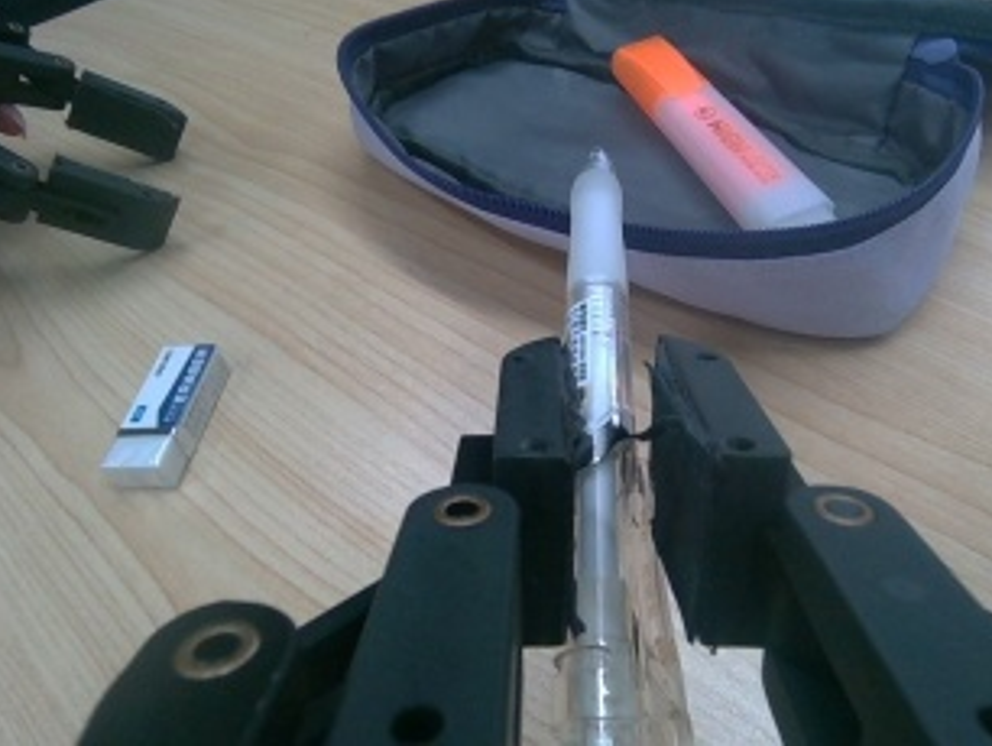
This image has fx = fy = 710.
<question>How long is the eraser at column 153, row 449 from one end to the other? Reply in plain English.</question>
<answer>Around 4.4 centimeters long.</answer>
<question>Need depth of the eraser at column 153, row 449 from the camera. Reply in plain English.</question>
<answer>The camera is 18.5 centimeters from the eraser at column 153, row 449.</answer>
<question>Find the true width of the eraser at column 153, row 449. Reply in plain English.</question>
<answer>Something like 2.1 centimeters.</answer>
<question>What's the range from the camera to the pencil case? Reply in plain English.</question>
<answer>Maybe 24.8 centimeters.</answer>
